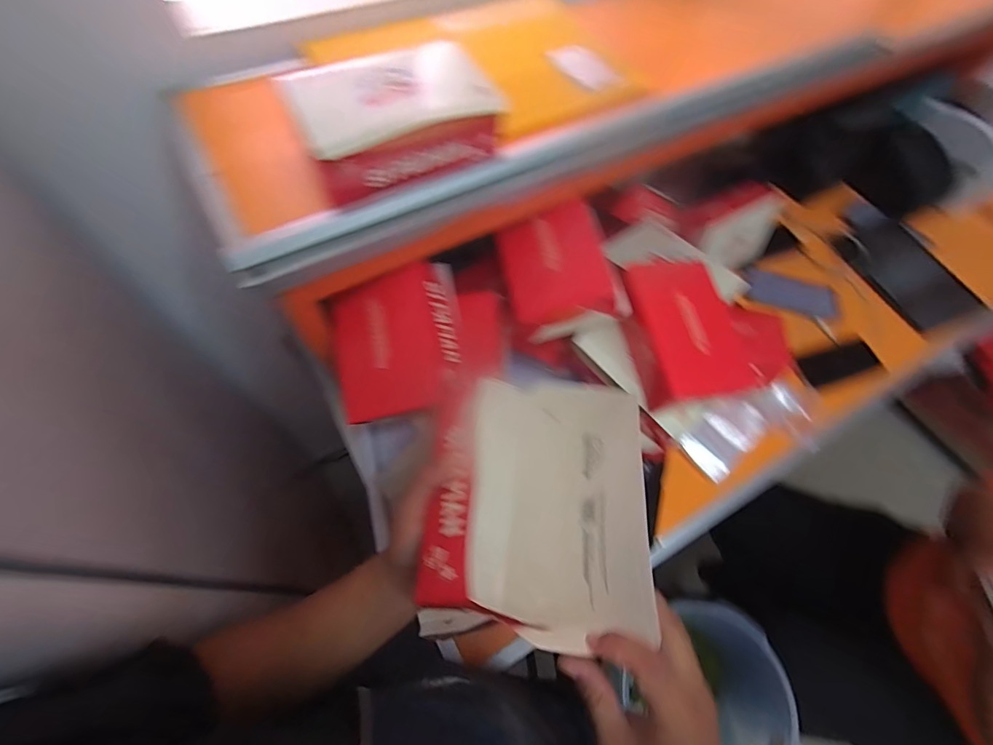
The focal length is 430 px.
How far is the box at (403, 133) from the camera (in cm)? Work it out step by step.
Endpoints: (306, 145), (493, 84)
True span ≈ 18.5 cm
Span in pixels = sqrt((493 - 306)^2 + (145 - 84)^2) = 197 px
Depth = focal length * true span / span in pixels = 430 * 18.5 / 197 = 40.4 cm
